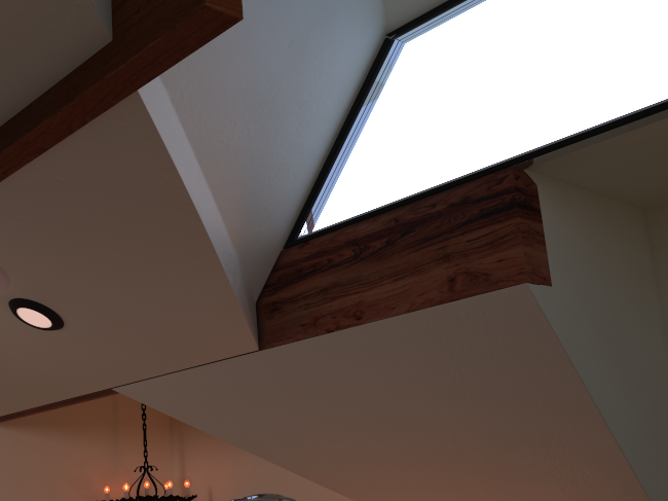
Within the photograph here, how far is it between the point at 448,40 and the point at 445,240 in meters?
0.68

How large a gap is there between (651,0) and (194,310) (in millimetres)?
1813

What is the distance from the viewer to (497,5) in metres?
2.95

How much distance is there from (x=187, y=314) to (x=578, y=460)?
58.4 inches

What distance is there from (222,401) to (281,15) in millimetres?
1629

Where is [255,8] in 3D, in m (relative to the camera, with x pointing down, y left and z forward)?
(-0.71, 0.23, 2.77)

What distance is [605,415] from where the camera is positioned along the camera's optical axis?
2720mm

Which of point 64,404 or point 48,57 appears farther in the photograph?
point 64,404

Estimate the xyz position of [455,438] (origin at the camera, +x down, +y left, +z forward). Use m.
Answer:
(0.65, -0.42, 3.10)

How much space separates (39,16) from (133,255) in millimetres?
1045

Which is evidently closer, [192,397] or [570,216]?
[570,216]

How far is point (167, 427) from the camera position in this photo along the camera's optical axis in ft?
20.0

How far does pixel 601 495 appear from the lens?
2.87 m

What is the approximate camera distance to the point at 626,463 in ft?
9.03

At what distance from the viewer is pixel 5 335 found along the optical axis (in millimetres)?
4034

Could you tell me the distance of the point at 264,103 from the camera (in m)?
2.98

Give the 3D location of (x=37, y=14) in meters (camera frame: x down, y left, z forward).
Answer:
(-0.57, 0.72, 2.28)

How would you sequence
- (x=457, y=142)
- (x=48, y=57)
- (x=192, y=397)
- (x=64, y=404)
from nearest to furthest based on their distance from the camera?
(x=48, y=57) < (x=457, y=142) < (x=192, y=397) < (x=64, y=404)

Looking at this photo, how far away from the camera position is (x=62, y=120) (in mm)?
2498

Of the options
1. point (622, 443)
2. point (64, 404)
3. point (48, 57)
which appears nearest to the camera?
point (48, 57)

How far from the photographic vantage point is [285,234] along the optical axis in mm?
3388

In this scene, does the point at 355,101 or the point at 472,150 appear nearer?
the point at 472,150

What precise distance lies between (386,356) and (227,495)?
9.45ft
